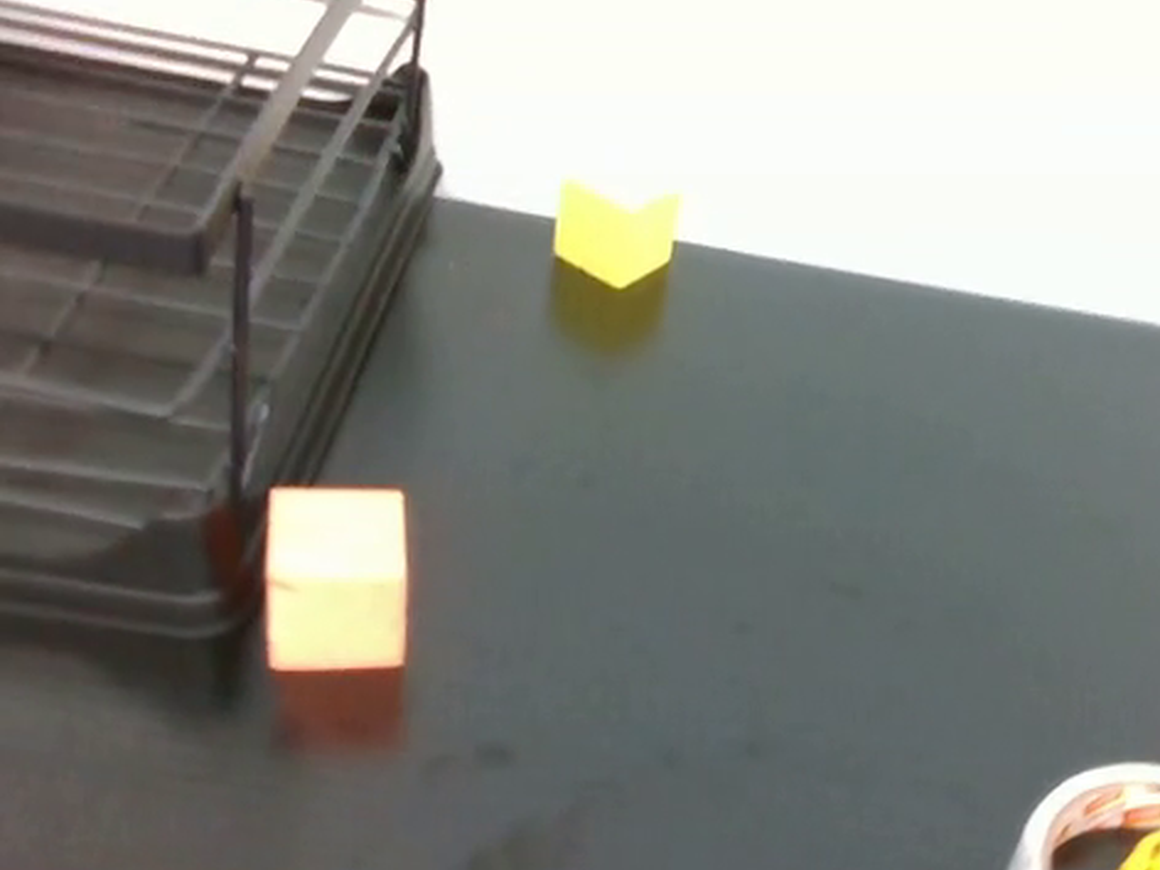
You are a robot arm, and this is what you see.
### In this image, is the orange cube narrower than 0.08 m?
yep

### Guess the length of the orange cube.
0.071 m

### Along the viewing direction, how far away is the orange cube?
0.410 m

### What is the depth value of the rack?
0.353 m

